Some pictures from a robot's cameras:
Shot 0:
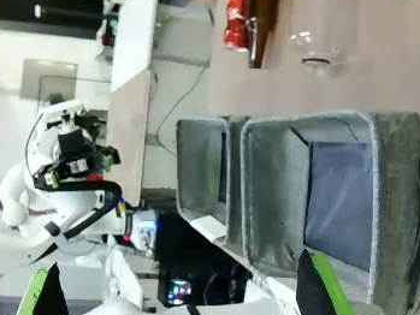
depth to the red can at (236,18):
2.9 feet.
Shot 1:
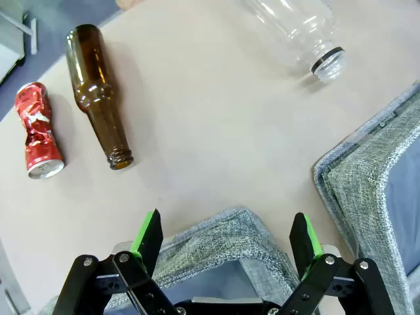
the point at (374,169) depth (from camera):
0.4 feet.
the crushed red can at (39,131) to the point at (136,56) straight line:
0.5 feet.
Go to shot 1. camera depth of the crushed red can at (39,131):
0.8 feet.
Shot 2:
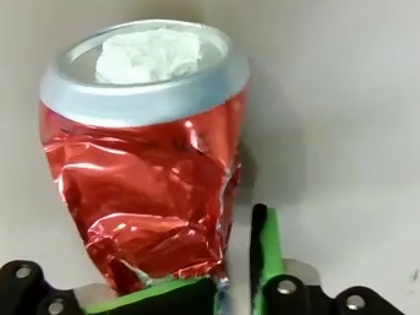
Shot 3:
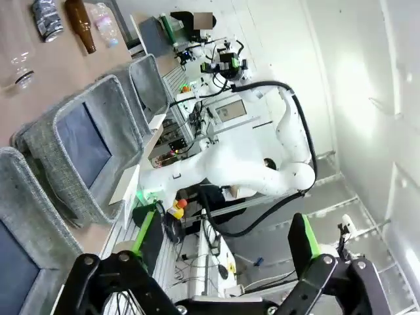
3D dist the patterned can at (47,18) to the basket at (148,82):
1.7 feet.
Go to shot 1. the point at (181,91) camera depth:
0.8 feet.
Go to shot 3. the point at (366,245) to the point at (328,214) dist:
2.7 feet.
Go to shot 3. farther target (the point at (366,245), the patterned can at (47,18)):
The point at (366,245).
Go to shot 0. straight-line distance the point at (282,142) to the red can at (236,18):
1.1 feet.
